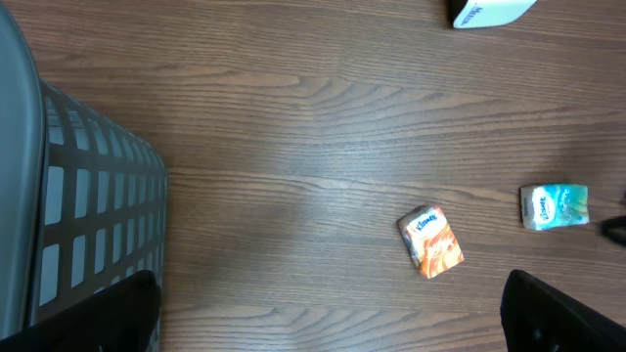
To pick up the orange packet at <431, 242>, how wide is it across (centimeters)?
5.4 cm.
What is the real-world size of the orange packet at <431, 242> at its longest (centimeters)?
7.9 cm.
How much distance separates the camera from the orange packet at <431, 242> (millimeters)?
375 mm.
